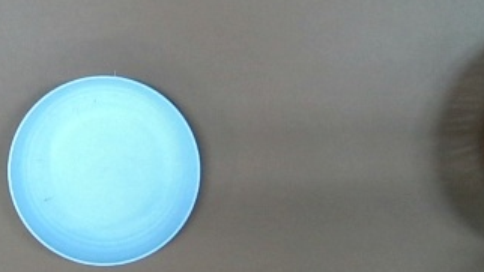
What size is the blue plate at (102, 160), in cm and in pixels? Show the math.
Real span ≈ 19.8 cm
Opposite edges: (8, 171), (199, 171)
Span in pixels = 199 - 8 = 191 px
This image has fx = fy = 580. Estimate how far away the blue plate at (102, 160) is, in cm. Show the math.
Depth = focal length × real span / span in pixels = 580 × 19.8 / 191 = 60.1 cm
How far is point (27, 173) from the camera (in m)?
0.609
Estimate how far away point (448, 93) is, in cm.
63.7
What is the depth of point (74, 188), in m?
0.617
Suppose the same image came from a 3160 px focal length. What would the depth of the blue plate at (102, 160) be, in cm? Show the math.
Depth = focal length × real span / span in pixels = 3160 × 19.8 / 191 = 327.6 cm
